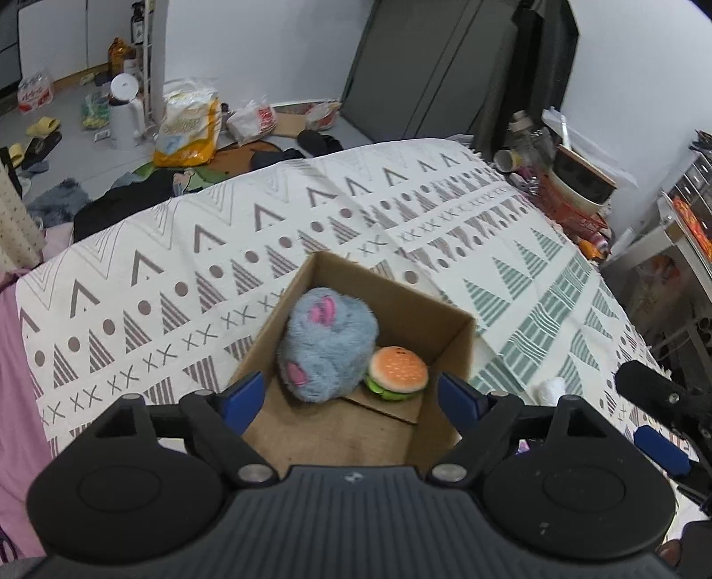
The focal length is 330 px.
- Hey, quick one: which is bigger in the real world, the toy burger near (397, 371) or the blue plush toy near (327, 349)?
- The blue plush toy.
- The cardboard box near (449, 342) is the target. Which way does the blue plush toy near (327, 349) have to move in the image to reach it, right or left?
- Right.
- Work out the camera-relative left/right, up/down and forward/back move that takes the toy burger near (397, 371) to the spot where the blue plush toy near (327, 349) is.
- Left: 5.8 cm, up: 2.5 cm, back: 3.5 cm.
